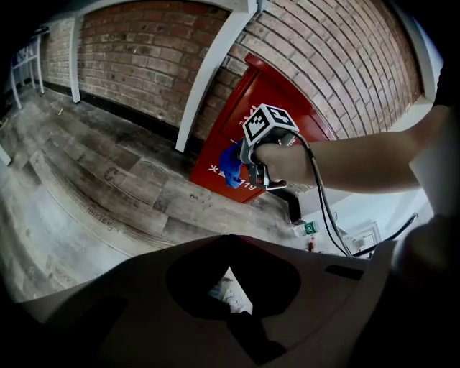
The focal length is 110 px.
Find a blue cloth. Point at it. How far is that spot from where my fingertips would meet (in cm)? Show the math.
Where the fingertips would meet: pixel (237, 232), depth ≈ 11.0 cm
Blue cloth: pixel (231, 164), depth ≈ 33.2 cm
Forward = object depth - fingertip depth = 33.2 - 11.0 = 22.2 cm
Right of the fingertips ≈ -0.4 cm
Down from the fingertips ≈ -11.2 cm
Distance = √(forward² + right² + down²) = √(22.2² + (-0.4)² + (-11.2)²) = 24.9 cm
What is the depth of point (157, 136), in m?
0.568
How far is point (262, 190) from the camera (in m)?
0.511
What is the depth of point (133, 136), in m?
0.481
